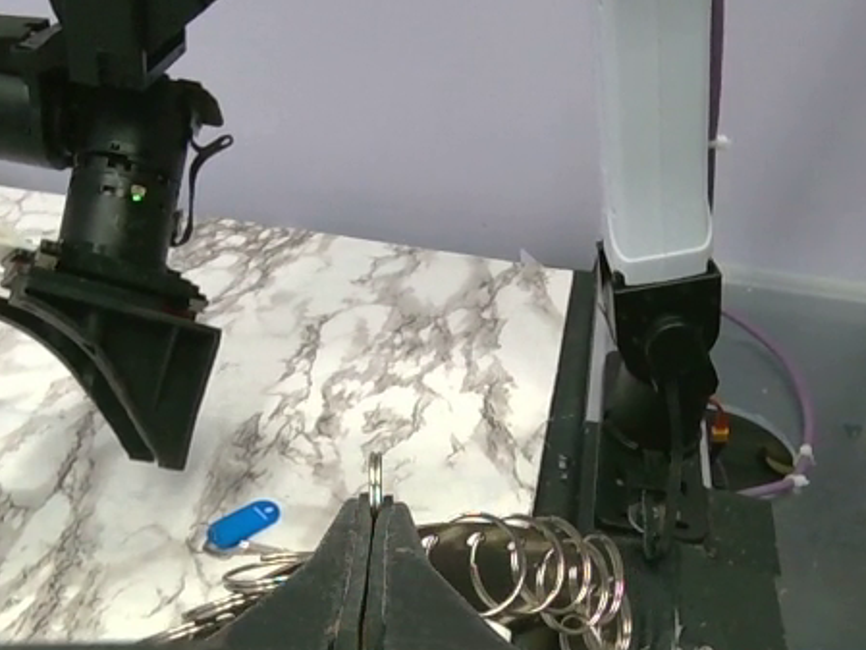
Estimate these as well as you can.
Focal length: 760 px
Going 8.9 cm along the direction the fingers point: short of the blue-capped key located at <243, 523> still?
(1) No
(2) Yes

2

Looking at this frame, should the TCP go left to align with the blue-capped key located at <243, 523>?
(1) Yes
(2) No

1

